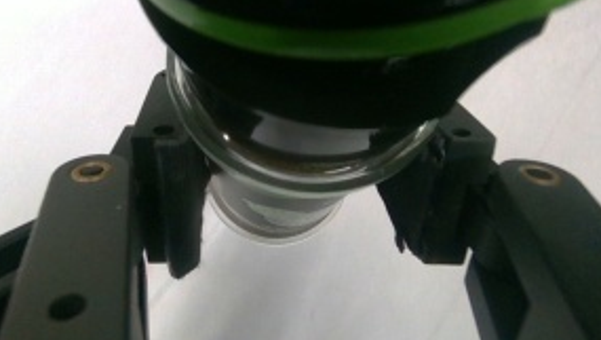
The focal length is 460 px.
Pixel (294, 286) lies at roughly 18.0 centimetres from the camera.
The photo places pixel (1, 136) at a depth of 17.5 centimetres.
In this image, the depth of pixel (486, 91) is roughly 22.2 centimetres.
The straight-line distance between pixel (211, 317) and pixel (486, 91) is 16.0 centimetres.
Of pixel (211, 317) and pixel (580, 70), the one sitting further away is pixel (580, 70).
